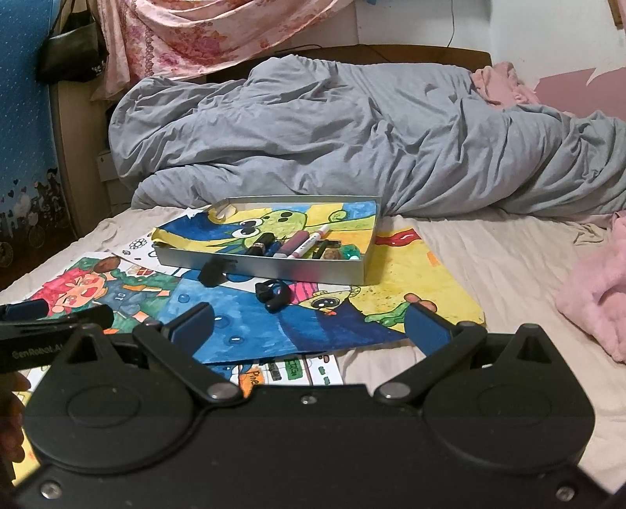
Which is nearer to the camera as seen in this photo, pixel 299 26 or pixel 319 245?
pixel 319 245

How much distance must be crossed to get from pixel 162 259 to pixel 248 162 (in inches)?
12.80

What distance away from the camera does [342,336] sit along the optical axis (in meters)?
0.264

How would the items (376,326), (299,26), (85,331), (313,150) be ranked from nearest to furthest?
(85,331) → (376,326) → (313,150) → (299,26)

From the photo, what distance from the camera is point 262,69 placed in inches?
32.61

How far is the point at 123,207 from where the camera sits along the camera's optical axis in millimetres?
1193

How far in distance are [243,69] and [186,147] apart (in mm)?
675

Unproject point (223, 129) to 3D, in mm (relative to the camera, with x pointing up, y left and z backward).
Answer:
(275, 224, -689)

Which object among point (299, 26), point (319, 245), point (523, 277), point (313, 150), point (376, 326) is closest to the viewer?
point (376, 326)

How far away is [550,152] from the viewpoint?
1.369 ft

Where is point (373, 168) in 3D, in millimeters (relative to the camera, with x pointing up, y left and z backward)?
(134, -123, -556)

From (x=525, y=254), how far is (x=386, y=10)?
137.4cm

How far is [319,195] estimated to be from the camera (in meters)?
0.592

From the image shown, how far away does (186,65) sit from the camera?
110.6cm

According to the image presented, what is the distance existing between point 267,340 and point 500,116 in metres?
0.583

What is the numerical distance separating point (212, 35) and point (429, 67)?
3.067 ft

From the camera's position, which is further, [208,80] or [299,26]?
[208,80]

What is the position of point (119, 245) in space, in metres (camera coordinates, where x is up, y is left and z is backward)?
(-0.019, 0.422, -0.541)

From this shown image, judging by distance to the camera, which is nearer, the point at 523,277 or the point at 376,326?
the point at 376,326

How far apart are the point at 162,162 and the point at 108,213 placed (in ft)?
2.324

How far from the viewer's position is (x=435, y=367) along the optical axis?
2.47 inches

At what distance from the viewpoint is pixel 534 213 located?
1.546 feet

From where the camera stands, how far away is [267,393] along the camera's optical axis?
56 millimetres
